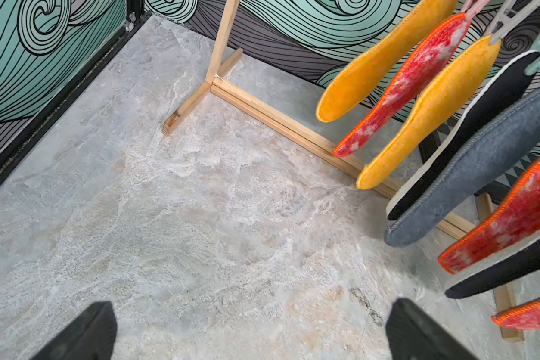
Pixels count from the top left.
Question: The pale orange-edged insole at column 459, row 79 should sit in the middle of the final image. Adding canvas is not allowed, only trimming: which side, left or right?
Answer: left

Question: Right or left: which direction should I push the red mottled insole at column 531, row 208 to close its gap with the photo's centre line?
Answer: left

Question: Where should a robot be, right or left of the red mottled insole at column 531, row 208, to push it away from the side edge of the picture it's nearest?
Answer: right

